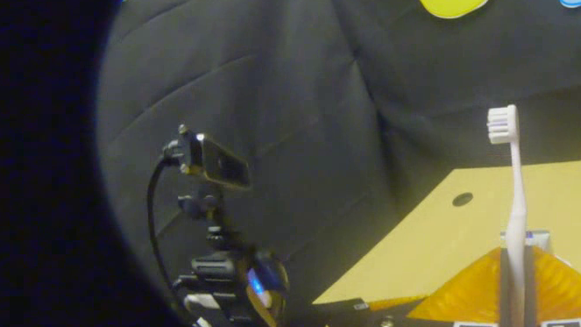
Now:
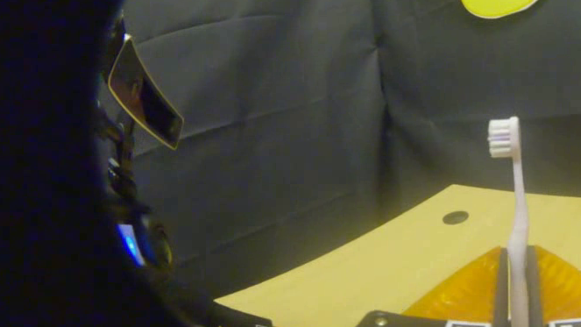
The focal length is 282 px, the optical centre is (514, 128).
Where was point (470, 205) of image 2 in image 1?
[473, 186]
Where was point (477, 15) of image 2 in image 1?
[440, 16]
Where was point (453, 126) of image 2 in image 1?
[443, 118]
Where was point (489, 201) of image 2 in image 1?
[488, 178]
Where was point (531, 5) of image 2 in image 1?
[487, 1]
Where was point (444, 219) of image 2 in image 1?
[454, 202]
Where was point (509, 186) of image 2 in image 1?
[505, 166]
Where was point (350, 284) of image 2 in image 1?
[393, 272]
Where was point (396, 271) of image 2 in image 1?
[427, 252]
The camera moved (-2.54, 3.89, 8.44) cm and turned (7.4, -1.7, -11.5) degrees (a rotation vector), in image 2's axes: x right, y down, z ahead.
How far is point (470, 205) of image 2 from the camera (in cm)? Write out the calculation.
In image 1: (473, 186)
Lens distortion: too large to triangulate
Depth by eye ≈ 56.9 cm
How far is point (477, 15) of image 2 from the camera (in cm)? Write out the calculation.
In image 1: (440, 16)
Lens distortion: too large to triangulate
Depth by eye ≈ 63.9 cm
